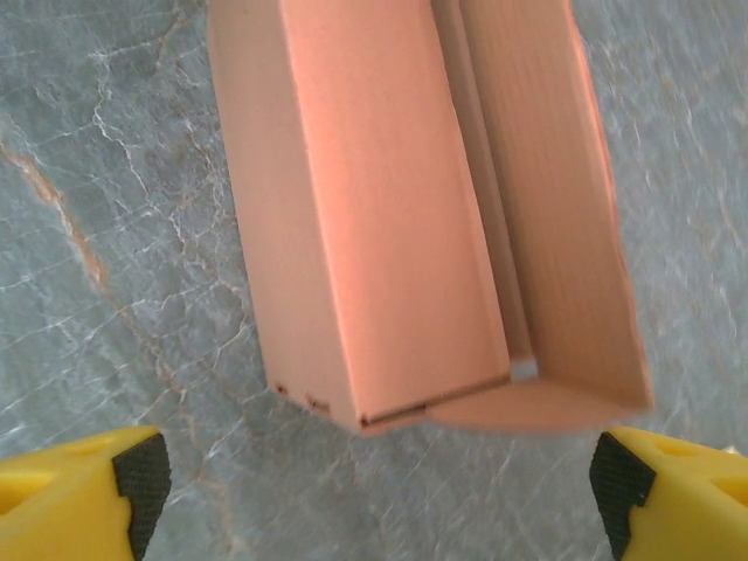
Operator: What do the fingertips have to move, sideways, up/down and forward/back, to reach the salmon box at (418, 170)?
A) 1.0 cm right, then 4.6 cm down, then 4.9 cm forward
B) 1.0 cm right, then 4.6 cm up, then 4.9 cm forward
Robot: B) 1.0 cm right, then 4.6 cm up, then 4.9 cm forward
